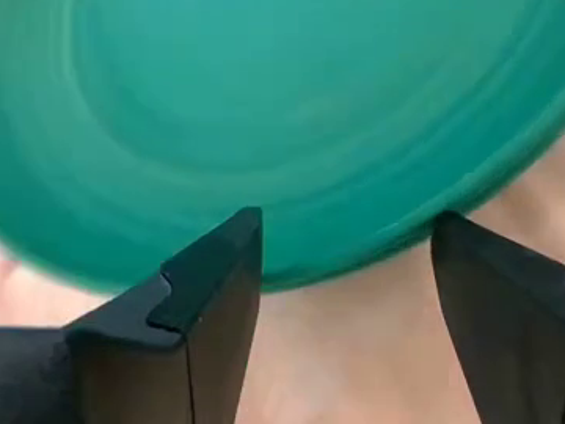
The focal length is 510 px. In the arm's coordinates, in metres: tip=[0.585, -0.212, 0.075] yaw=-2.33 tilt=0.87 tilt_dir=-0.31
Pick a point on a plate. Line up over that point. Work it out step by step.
Plate: pixel (306, 38)
Where the gripper would land: (352, 235)
Offset right in the picture: about -0.024 m
Offset up in the picture: about 0.074 m
Picture right, in the arm's axes = (cos(yaw), sin(yaw)) = (cos(-2.33), sin(-2.33)) = (-0.688, -0.725)
Picture up, in the arm's axes = (-sin(yaw), cos(yaw)) = (0.725, -0.688)
Move = offset right * picture right + offset up * picture up = -0.024 * (-0.688, -0.725) + 0.074 * (0.725, -0.688) = (0.070, -0.034) m
New position = tip + move = (0.585, -0.212) + (0.070, -0.034) = (0.655, -0.246) m
Length of the move = sqrt(0.070^2 + (-0.034)^2) = 0.078 m
Lined up to begin with (within 0.02 m)? 0.078 >= 0.02, so no
